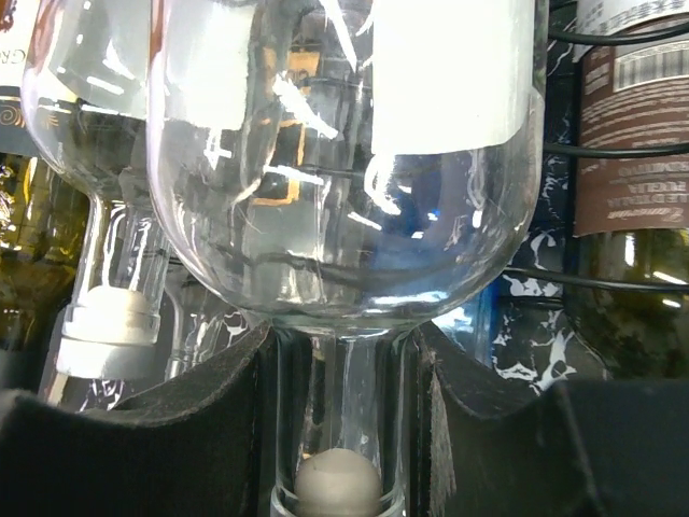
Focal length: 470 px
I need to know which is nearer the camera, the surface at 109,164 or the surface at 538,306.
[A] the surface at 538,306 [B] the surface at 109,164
B
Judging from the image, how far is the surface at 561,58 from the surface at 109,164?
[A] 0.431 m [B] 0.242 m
B
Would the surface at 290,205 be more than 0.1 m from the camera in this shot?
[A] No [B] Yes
A
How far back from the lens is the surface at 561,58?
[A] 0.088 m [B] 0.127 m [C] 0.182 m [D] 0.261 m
D
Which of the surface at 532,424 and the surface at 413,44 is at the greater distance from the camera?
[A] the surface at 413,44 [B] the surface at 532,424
A
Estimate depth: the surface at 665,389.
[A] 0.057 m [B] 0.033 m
B
